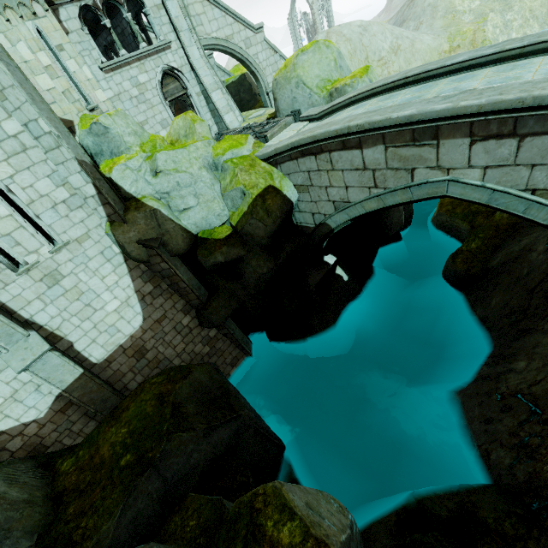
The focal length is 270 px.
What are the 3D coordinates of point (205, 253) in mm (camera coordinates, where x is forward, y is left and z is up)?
(8977, 2258, 659)

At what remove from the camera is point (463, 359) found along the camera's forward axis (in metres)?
10.6

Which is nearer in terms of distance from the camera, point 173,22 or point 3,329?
point 3,329

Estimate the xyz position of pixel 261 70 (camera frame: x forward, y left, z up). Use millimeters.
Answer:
(15711, 712, 11660)

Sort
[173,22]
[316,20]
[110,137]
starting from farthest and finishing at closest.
[316,20]
[173,22]
[110,137]

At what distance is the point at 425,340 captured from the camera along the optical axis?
12742mm

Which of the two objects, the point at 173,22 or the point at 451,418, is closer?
the point at 451,418

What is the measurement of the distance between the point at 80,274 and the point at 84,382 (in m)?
3.16

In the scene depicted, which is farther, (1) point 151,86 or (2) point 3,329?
(1) point 151,86

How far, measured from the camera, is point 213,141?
8953 millimetres

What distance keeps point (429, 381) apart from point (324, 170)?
9354 mm

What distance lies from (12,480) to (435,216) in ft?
61.5

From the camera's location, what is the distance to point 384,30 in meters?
36.4

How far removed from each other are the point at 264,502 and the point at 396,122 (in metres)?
7.62

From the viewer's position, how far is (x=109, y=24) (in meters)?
10.5

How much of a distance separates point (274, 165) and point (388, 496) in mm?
11217

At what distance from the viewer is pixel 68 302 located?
316 inches

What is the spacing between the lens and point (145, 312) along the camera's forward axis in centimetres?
957

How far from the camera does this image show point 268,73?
52.7ft

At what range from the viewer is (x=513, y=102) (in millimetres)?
4250

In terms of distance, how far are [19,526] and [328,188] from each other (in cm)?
1049

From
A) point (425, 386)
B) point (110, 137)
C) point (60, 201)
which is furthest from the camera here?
point (425, 386)

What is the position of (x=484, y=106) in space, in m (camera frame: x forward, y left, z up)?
(4.49, -3.45, 2.74)
